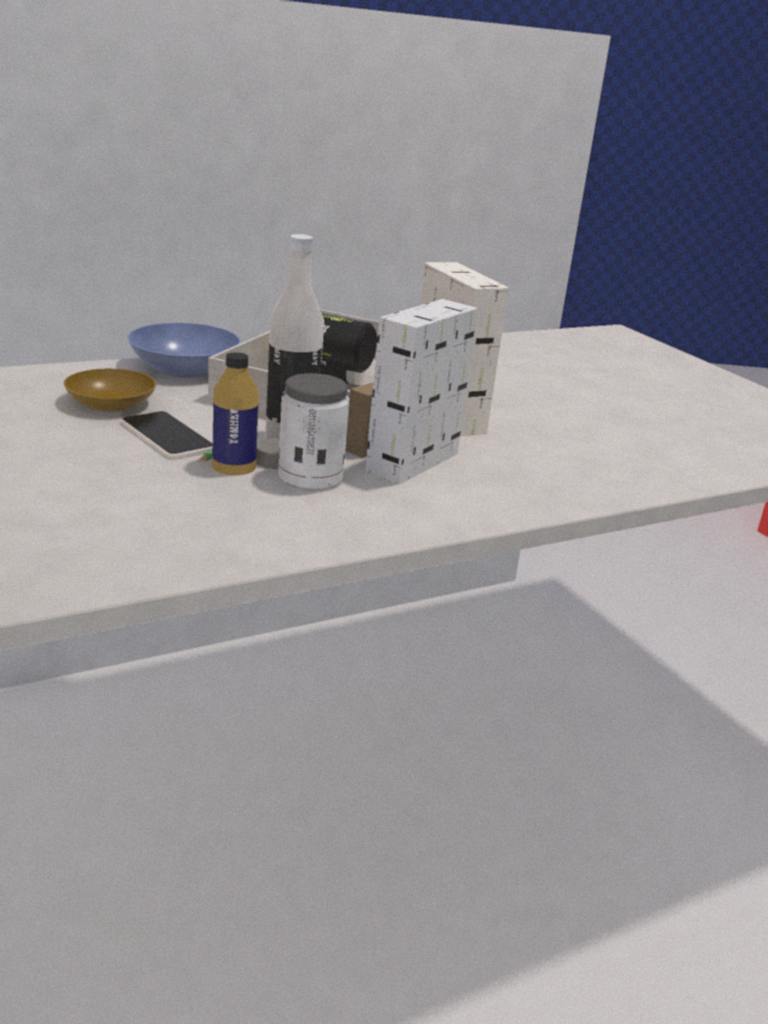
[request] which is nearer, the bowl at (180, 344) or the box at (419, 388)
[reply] The box.
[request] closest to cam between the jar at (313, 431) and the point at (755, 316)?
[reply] The jar at (313, 431).
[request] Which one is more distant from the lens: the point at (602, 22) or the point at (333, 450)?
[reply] The point at (602, 22).
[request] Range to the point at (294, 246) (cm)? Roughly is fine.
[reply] 135cm.
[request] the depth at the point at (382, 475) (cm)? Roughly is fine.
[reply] 140cm.
